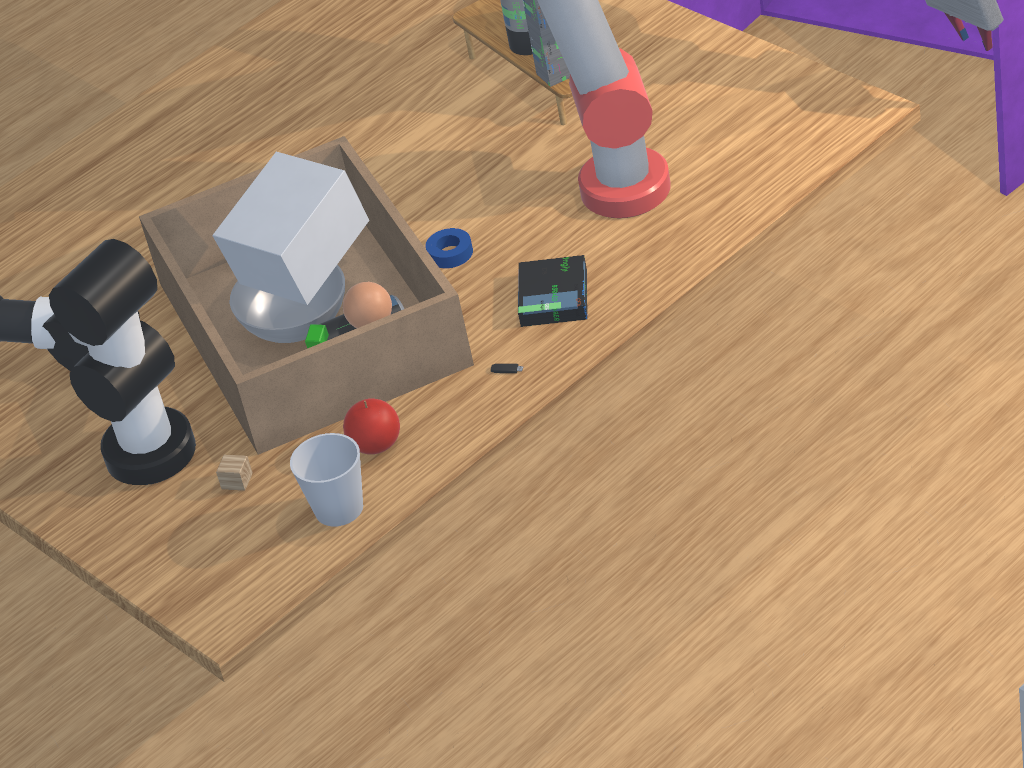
the surface at [1020, 179] depth (from camera): 15.0 ft
sensor-to-box at [291, 227] distance: 11.3 ft
3D dist the block at [316, 335] to the surface at [255, 331]: 0.4 ft
farthest of the surface at [323, 450] and the surface at [455, 21]: the surface at [455, 21]
the block at [316, 335] depth from viewpoint: 11.3 ft
the surface at [255, 331] depth estimate: 11.6 ft
the surface at [537, 659] distance from viewpoint: 13.0 ft
